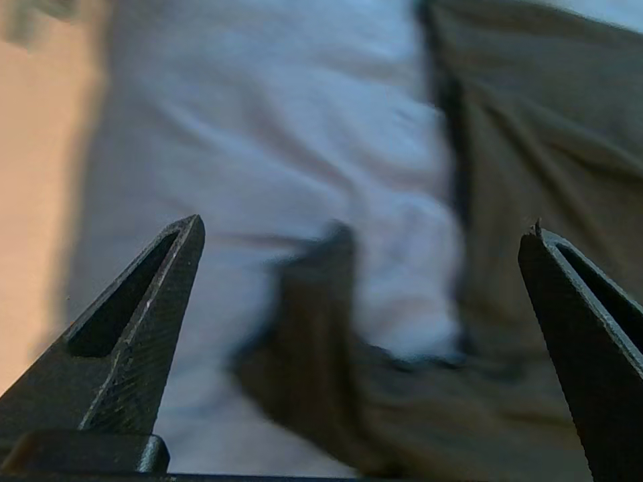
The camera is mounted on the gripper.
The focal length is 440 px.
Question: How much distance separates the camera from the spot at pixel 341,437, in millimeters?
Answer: Approximately 240 millimeters.

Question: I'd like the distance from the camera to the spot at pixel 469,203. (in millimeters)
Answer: Its depth is about 298 millimeters.

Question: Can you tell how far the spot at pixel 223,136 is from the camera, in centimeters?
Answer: Somewhere near 25.2 centimeters.

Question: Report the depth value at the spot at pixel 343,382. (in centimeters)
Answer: It's 24.6 centimeters away.

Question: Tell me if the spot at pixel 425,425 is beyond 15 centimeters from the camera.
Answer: yes

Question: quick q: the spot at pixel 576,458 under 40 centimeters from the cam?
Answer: yes

